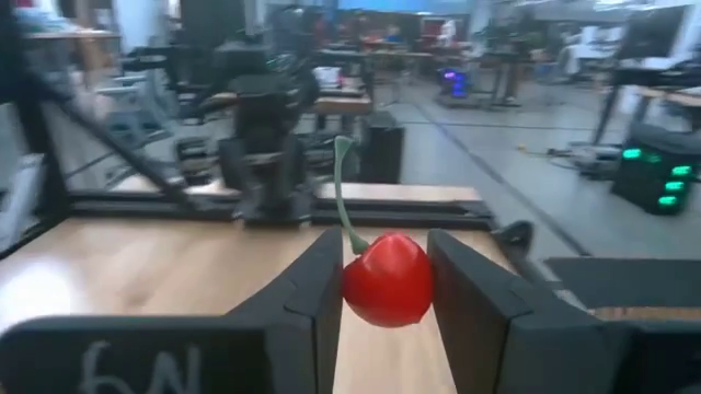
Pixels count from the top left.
[INFO] viewer distance to the point at [231, 289] (cm): 46
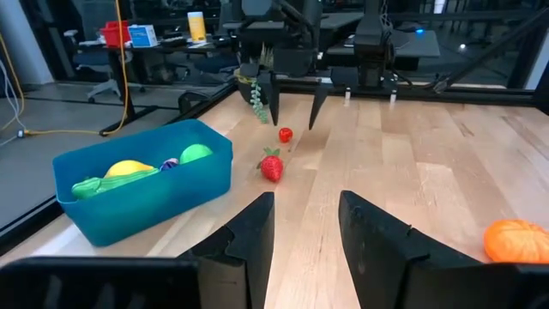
[INFO] viewer distance to the point at [105, 75] (cm): 380
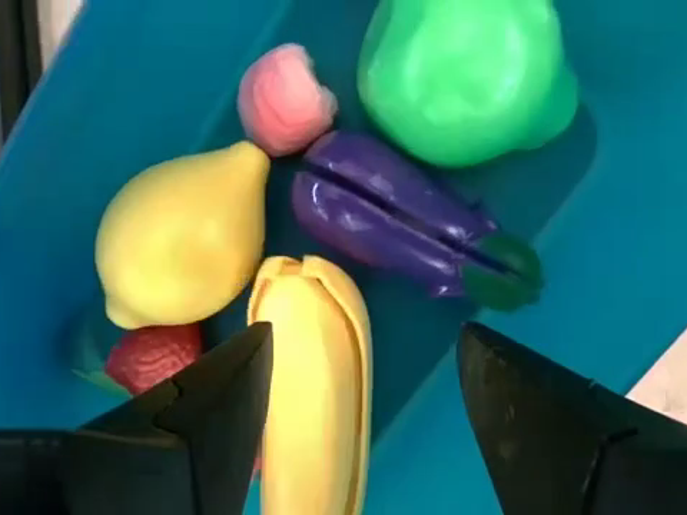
[INFO] viewer distance to the point at [329, 438] (cm): 12
